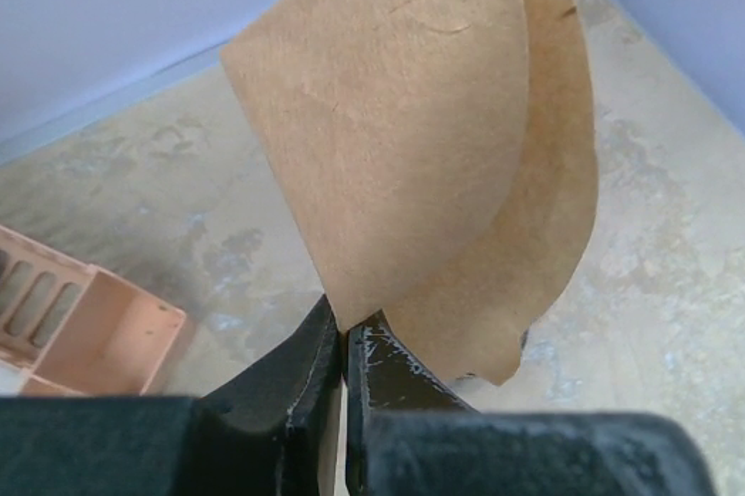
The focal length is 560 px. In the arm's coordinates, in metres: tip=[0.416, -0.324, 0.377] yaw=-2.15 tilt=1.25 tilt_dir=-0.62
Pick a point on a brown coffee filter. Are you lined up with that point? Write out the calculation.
Brown coffee filter: pixel (411, 88)
Spot straight below the gripper: (349, 300)
Error right in the picture: about 0.006 m
Error up in the picture: about 0.020 m
Picture right, in the arm's axes = (cos(yaw), sin(yaw)) = (cos(-2.15), sin(-2.15)) = (-0.547, -0.837)
Picture up, in the arm's axes = (-sin(yaw), cos(yaw)) = (0.837, -0.547)
Move = error right * picture right + error up * picture up = 0.006 * (-0.547, -0.837) + 0.020 * (0.837, -0.547) = (0.013, -0.016) m
Target = tip + move = (0.416, -0.324) + (0.013, -0.016) = (0.429, -0.340) m
Distance to move = sqrt(0.013^2 + (-0.016)^2) = 0.021 m
Lined up (within 0.02 m)? 0.021 >= 0.02, so no
